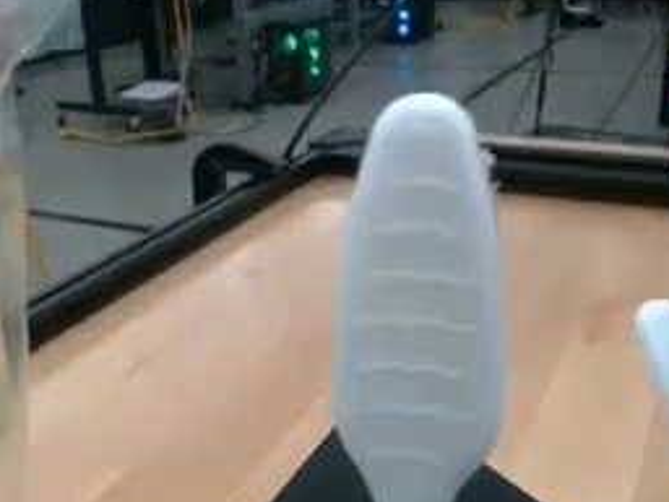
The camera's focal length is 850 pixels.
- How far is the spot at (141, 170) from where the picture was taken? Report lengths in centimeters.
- around 384.6 centimeters
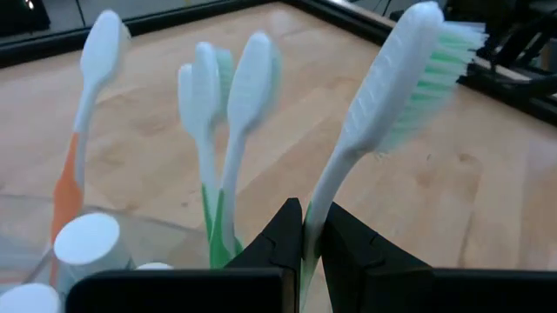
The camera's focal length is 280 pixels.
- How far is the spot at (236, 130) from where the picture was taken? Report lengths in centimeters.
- around 9.7 centimeters
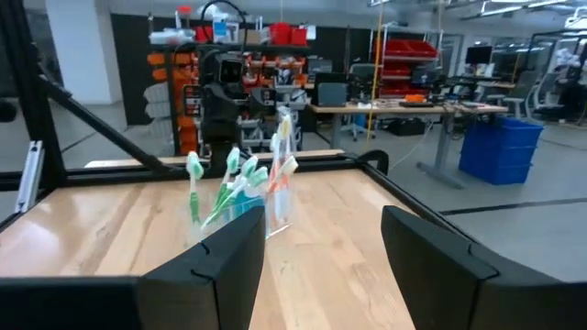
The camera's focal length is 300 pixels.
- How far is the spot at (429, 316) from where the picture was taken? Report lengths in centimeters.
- around 7.6 centimeters
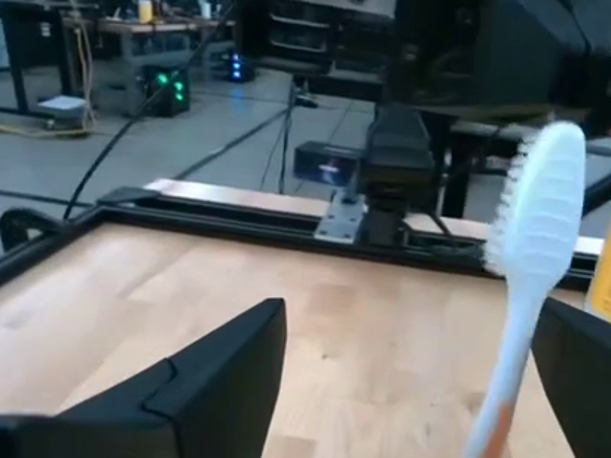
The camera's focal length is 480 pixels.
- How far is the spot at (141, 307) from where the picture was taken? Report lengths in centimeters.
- around 48.8 centimeters
